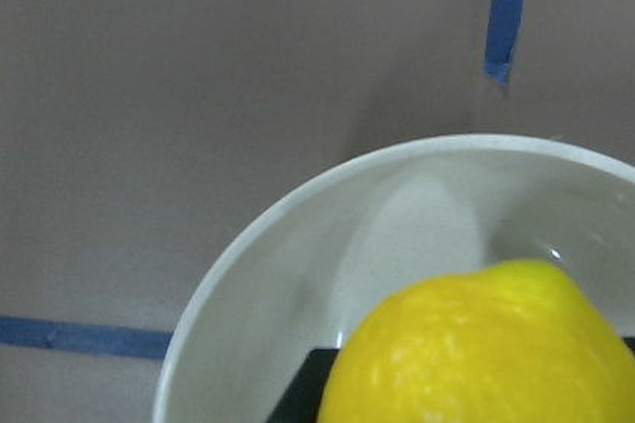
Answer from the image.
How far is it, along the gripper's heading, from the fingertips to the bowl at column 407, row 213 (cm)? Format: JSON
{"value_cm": 5.1}
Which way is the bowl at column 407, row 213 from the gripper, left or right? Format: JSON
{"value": "left"}
